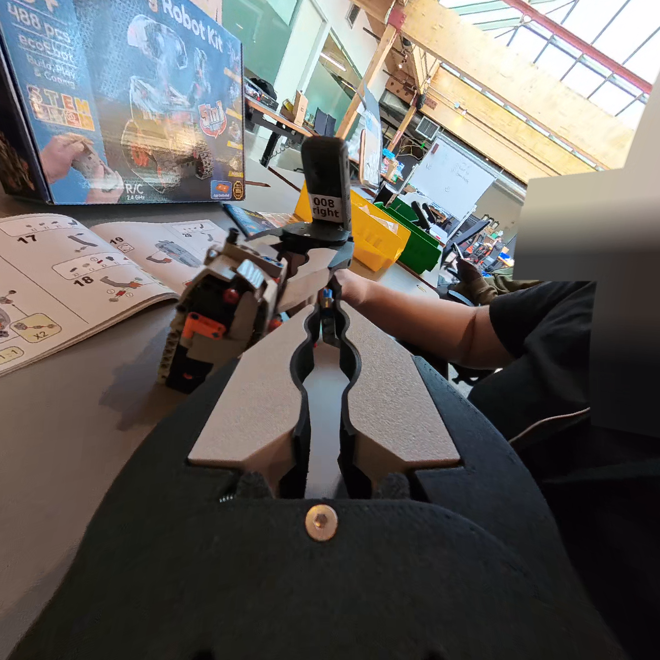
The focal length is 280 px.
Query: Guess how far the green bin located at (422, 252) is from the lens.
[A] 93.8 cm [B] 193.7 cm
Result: [A] 93.8 cm
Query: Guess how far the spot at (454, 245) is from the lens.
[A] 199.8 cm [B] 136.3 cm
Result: [B] 136.3 cm
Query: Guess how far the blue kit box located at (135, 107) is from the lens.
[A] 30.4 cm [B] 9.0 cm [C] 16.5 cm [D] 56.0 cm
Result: [A] 30.4 cm
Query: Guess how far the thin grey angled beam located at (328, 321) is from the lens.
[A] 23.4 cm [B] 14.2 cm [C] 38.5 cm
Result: [B] 14.2 cm
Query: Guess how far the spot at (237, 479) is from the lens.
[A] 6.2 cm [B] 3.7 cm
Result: [A] 6.2 cm
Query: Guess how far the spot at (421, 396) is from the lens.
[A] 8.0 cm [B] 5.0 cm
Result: [A] 8.0 cm
